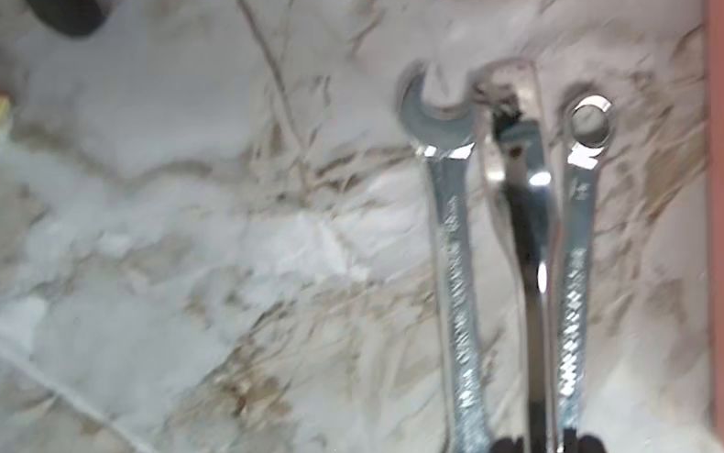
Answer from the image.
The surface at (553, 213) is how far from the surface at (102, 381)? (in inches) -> ~8.8 in
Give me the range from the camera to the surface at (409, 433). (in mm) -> ~254 mm
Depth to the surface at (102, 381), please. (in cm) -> ~26.5 cm
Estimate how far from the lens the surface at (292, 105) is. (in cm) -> ~25.1 cm
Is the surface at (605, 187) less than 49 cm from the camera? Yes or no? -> Yes
